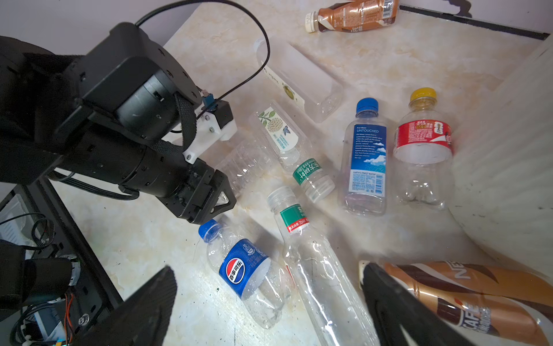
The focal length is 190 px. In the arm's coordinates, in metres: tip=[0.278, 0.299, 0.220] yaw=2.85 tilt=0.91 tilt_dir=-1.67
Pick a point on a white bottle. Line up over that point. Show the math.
White bottle: at (361, 190)
Where the gripper would land: (296, 264)
Offset right in the image ~ 0.085 m
Offset up in the image ~ 0.078 m
Image right, in the arm's axes = (cos(yaw), sin(yaw)) = (cos(2.85), sin(2.85)) = (-0.958, 0.287)
Image up, in the arm's axes = (-sin(yaw), cos(yaw)) = (-0.287, -0.958)
Move = offset right * image right + offset up * image up = 0.085 * (-0.958, 0.287) + 0.078 * (-0.287, -0.958) = (-0.104, -0.050) m
Target = tip + move = (0.278, 0.299) + (-0.104, -0.050) = (0.174, 0.249) m
Distance to move = sqrt((-0.104)**2 + (-0.050)**2) = 0.115 m
Lined up before the move (within 0.02 m)? 0.115 >= 0.02, so no
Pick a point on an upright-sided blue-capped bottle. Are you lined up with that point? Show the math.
Upright-sided blue-capped bottle: at (254, 275)
Where the gripper would land: (296, 264)
Offset right in the image ~ -0.051 m
Offset up in the image ~ -0.011 m
Image right, in the arm's axes = (cos(yaw), sin(yaw)) = (cos(2.85), sin(2.85)) = (-0.958, 0.287)
Image up, in the arm's axes = (-sin(yaw), cos(yaw)) = (-0.287, -0.958)
Move = offset right * image right + offset up * image up = -0.051 * (-0.958, 0.287) + (-0.011) * (-0.287, -0.958) = (0.052, -0.004) m
Target = tip + move = (0.278, 0.299) + (0.052, -0.004) = (0.330, 0.295) m
Distance to move = sqrt(0.052**2 + (-0.004)**2) = 0.052 m
Lined up (within 0.02 m)? 0.052 >= 0.02, so no
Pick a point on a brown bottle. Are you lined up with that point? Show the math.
Brown bottle: at (354, 16)
Where the gripper would land: (296, 264)
Offset right in the image ~ 0.130 m
Offset up in the image ~ 0.384 m
Image right, in the arm's axes = (cos(yaw), sin(yaw)) = (cos(2.85), sin(2.85)) = (-0.958, 0.287)
Image up, in the arm's axes = (-sin(yaw), cos(yaw)) = (-0.287, -0.958)
Move = offset right * image right + offset up * image up = 0.130 * (-0.958, 0.287) + 0.384 * (-0.287, -0.958) = (-0.235, -0.331) m
Target = tip + move = (0.278, 0.299) + (-0.235, -0.331) = (0.043, -0.032) m
Distance to move = sqrt((-0.235)**2 + (-0.331)**2) = 0.406 m
Lined up (within 0.02 m)? 0.406 >= 0.02, so no
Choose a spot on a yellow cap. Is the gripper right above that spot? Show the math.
Yellow cap: at (425, 91)
Where the gripper would land: (296, 264)
Offset right in the image ~ 0.194 m
Offset up in the image ~ 0.205 m
Image right, in the arm's axes = (cos(yaw), sin(yaw)) = (cos(2.85), sin(2.85)) = (-0.958, 0.287)
Image up, in the arm's axes = (-sin(yaw), cos(yaw)) = (-0.287, -0.958)
Move = offset right * image right + offset up * image up = 0.194 * (-0.958, 0.287) + 0.205 * (-0.287, -0.958) = (-0.245, -0.141) m
Target = tip + move = (0.278, 0.299) + (-0.245, -0.141) = (0.033, 0.158) m
Distance to move = sqrt((-0.245)**2 + (-0.141)**2) = 0.283 m
Lined up (within 0.02 m)? 0.283 >= 0.02, so no
